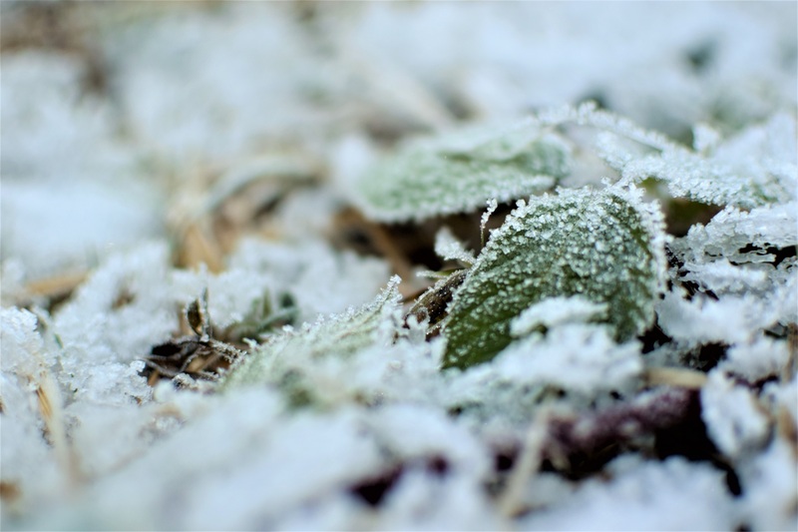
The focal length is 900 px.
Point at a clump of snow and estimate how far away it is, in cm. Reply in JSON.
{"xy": [732, 416], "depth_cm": 11.3}
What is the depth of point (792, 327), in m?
0.125
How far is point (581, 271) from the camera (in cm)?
13.0
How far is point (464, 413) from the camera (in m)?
0.123
